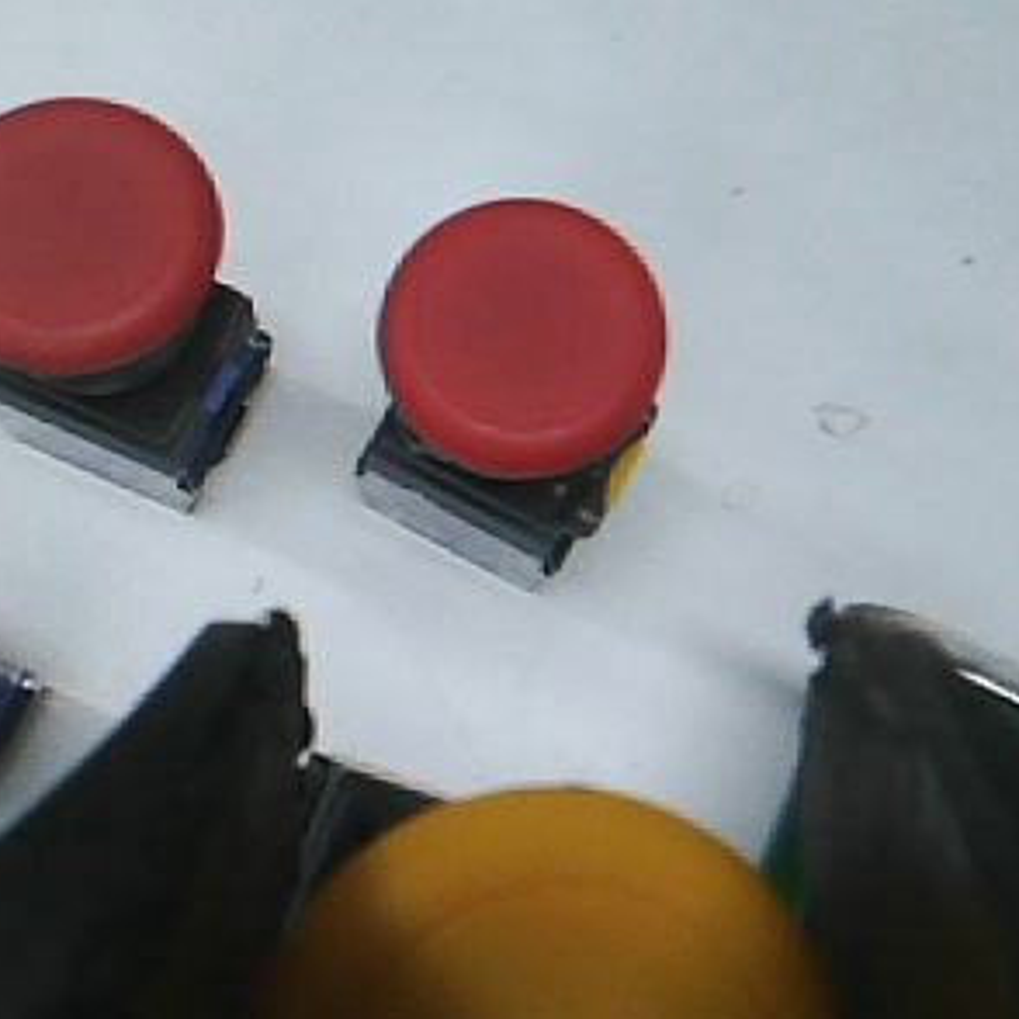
<question>Could you tell me the width of the red button at (521, 327)? Answer in mm.</question>
<answer>Edge to edge, the red button at (521, 327) spans 37 mm.</answer>
